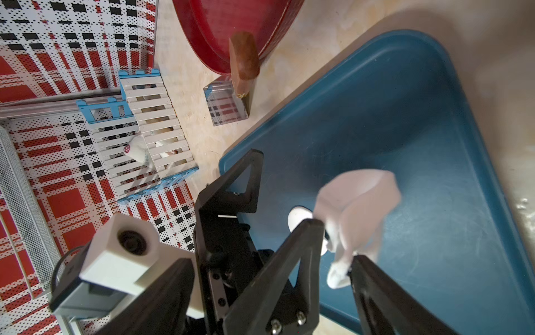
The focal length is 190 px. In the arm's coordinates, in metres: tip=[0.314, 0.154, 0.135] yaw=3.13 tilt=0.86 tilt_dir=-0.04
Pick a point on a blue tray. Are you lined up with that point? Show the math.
Blue tray: pixel (385, 114)
Going straight down, the gripper lands at: (302, 244)
Error right in the image ≈ -0.005 m, ignoring height (the point only appears right of the landing spot because of the viewpoint)
Error up in the image ≈ 0.058 m
Image right, in the arm's axes = (cos(yaw), sin(yaw)) = (cos(3.13), sin(3.13)) = (-1.000, 0.012)
Image up, in the arm's axes = (-sin(yaw), cos(yaw)) = (-0.012, -1.000)
Move = error right × image right + error up × image up = -0.005 × (-1.000, 0.012) + 0.058 × (-0.012, -1.000) = (0.004, -0.058) m
New position = tip + move = (0.314, 0.154) + (0.004, -0.058) = (0.318, 0.096) m
Distance to move = √(0.004² + (-0.058)²) = 0.058 m
Lined up (within 0.02 m)? 0.058 ≥ 0.02, so no
